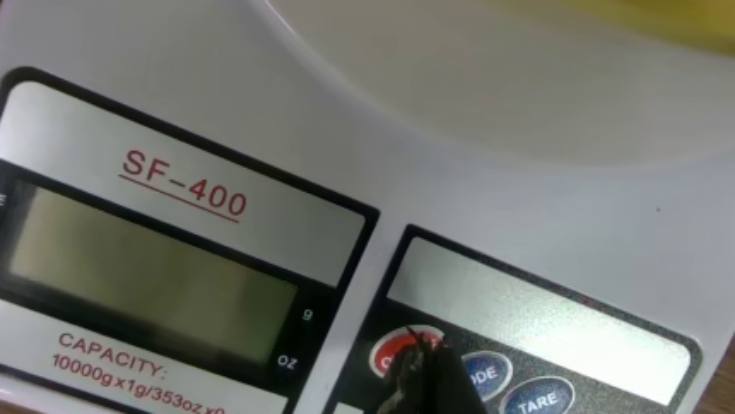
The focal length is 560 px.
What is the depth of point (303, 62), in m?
0.093
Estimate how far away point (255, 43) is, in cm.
9.7
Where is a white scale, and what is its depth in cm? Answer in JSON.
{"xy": [241, 175], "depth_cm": 10.0}
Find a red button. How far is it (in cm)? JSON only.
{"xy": [397, 339], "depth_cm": 10.9}
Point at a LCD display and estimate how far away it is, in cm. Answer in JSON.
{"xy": [82, 254], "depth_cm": 10.0}
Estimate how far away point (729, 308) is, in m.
0.115
